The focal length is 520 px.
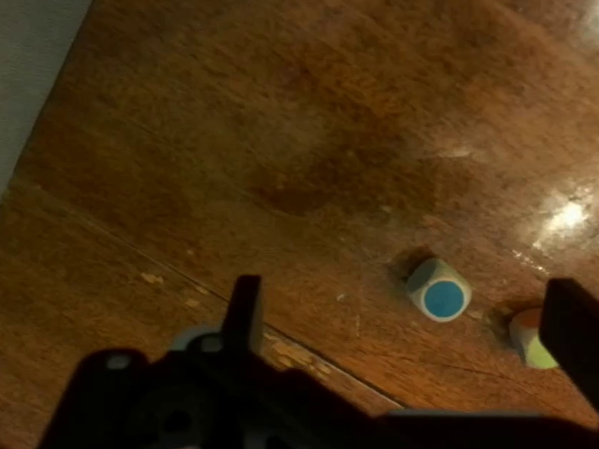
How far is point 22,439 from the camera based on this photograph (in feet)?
0.847

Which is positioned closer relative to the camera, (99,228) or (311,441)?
(311,441)

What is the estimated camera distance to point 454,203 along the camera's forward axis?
216mm

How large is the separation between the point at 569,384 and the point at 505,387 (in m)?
0.029

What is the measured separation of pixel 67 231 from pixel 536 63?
0.666ft

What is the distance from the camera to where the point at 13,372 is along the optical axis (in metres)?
0.248

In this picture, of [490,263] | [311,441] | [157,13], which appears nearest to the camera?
[311,441]

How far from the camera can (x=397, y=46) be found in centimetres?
20.1

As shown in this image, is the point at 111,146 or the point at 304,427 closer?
the point at 304,427

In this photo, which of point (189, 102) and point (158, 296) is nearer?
point (189, 102)

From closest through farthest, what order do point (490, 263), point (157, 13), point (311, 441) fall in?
point (311, 441)
point (157, 13)
point (490, 263)

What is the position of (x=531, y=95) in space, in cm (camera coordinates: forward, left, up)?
(20.3, -9.0, 5.0)

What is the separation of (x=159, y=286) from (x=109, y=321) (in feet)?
0.100

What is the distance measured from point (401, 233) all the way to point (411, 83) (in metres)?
0.061

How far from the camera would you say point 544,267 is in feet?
0.727

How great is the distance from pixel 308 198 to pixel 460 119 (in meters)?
0.068

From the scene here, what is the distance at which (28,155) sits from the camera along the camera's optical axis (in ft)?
0.718

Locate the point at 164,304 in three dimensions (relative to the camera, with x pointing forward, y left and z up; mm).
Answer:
(234, 61, -36)

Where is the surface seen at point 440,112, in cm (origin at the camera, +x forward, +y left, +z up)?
(20.6, -5.5, 4.4)

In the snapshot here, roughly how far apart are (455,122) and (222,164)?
0.095 meters

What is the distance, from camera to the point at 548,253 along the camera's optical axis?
220 mm

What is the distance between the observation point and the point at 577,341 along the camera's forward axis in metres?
0.137

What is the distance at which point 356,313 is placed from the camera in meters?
0.231
